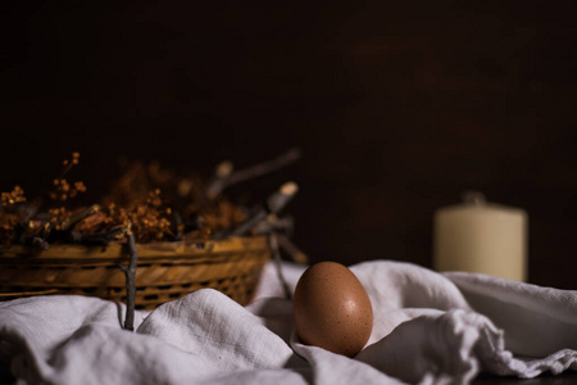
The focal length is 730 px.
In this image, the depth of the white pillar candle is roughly six hundred thirty-one millimetres.
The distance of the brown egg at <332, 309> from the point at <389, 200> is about four hundred twenty-five millimetres.
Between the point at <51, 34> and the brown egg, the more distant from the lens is the point at <51, 34>.
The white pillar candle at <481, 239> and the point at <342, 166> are two hundred twenty millimetres apart.
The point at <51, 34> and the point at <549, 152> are five hundred fifty-five millimetres apart.
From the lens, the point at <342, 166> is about eight hundred eleven millimetres away.
